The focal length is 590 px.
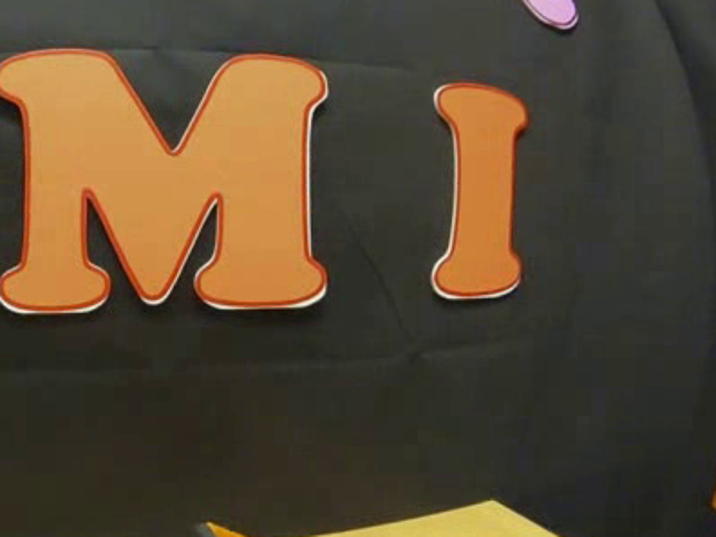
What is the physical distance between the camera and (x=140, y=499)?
637 mm

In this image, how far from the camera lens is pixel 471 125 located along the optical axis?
0.705 m

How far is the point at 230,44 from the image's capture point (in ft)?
1.974

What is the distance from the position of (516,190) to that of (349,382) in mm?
350

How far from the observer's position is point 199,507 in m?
0.674

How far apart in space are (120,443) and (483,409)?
50.1 centimetres

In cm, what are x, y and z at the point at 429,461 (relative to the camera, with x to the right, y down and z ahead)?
(12.3, 29.3, 78.7)

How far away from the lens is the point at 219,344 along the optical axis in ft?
2.141

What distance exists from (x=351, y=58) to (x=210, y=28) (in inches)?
6.54

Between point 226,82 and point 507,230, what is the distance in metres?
0.404

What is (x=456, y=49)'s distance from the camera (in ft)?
2.261

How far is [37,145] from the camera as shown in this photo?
53.1cm

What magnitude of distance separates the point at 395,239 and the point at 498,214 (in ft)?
0.496

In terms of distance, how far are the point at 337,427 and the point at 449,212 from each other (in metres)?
0.331

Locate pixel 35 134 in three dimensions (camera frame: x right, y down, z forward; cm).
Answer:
(-32.8, -17.0, 52.9)

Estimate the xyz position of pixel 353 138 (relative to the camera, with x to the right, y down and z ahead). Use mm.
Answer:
(3, -166, 665)

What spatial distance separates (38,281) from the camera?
0.546 meters

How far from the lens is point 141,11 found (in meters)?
0.560
